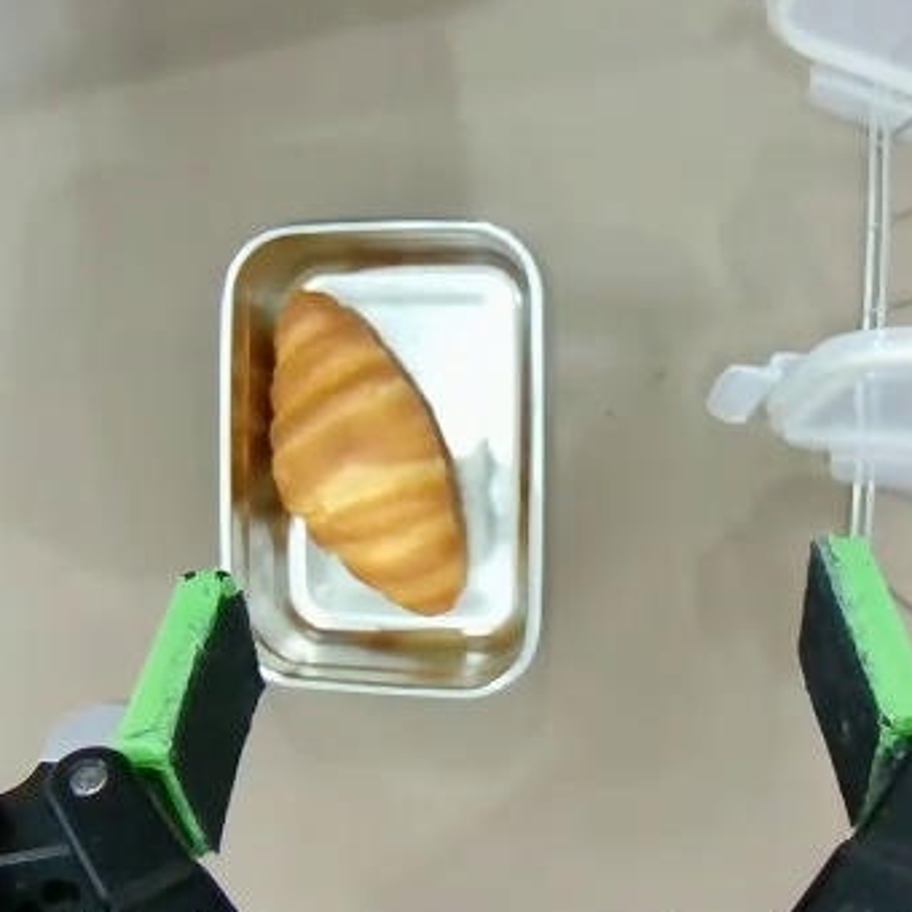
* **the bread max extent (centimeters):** 14
